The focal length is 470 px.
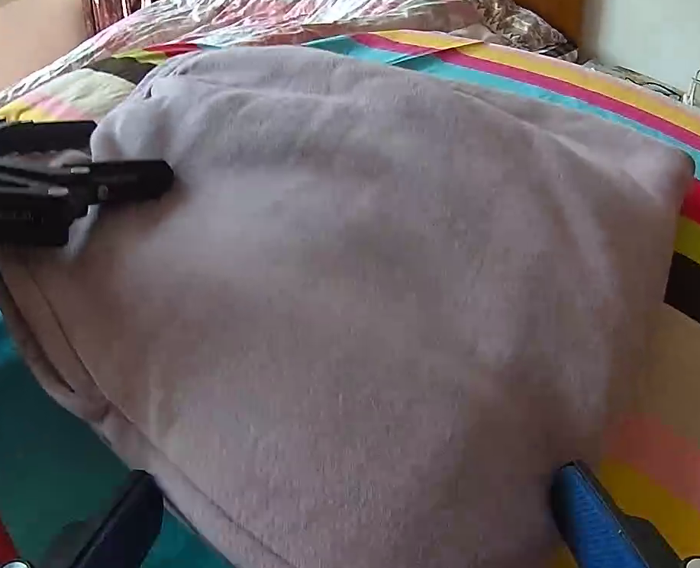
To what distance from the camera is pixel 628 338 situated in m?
0.12

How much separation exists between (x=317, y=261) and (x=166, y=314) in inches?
1.73

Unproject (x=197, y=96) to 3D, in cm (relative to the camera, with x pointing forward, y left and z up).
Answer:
(21.5, 7.6, 9.5)

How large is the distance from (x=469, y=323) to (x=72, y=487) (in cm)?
13.6

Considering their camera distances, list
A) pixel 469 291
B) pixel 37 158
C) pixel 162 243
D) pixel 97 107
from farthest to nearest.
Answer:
pixel 97 107, pixel 37 158, pixel 162 243, pixel 469 291

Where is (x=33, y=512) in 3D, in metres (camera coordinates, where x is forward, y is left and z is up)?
(0.120, 0.109, -0.073)

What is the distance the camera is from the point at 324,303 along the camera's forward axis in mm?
120

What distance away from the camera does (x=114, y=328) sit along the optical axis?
120 millimetres

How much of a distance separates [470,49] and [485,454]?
467mm

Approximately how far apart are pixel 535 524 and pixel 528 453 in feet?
0.05

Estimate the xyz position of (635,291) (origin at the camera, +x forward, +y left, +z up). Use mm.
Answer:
(133, -92, 0)

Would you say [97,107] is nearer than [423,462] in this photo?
No

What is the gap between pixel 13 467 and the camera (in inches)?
5.21

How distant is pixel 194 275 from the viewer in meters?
0.13

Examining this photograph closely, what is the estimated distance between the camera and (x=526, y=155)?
0.17m

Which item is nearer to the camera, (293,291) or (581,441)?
(581,441)

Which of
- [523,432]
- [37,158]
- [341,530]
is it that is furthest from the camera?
[37,158]

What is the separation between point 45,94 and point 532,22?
1283 mm

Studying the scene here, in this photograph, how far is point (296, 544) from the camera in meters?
0.07

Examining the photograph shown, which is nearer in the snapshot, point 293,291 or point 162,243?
point 293,291

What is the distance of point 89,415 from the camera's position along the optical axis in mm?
110

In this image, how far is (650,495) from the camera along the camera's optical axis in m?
0.11

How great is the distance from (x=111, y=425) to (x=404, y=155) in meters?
0.13
